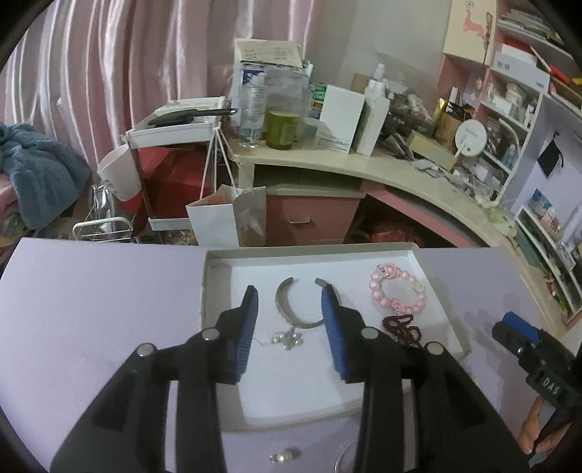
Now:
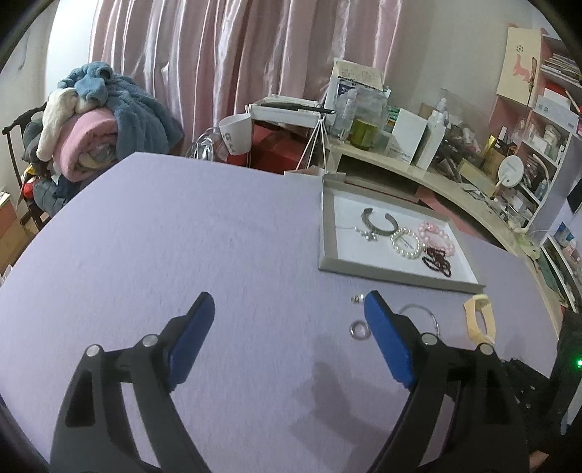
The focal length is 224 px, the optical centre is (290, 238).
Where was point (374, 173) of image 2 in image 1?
[305, 172]
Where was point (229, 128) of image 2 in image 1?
[108, 172]
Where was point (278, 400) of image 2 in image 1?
out of view
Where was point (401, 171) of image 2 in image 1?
[336, 168]
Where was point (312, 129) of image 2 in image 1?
[208, 142]
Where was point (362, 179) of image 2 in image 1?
[290, 185]
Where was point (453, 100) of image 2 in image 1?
[391, 65]
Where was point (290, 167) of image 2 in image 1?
[192, 196]
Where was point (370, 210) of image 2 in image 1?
[290, 280]
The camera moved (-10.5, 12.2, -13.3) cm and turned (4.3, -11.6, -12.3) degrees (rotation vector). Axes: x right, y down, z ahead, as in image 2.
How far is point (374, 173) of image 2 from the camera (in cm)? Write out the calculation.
In image 1: (305, 172)
Lens distortion: too large to triangulate
Estimated depth ≈ 77.3 cm
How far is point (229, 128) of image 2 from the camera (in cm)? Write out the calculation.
In image 1: (108, 172)
Lens distortion: too large to triangulate
Estimated depth ≈ 54.1 cm
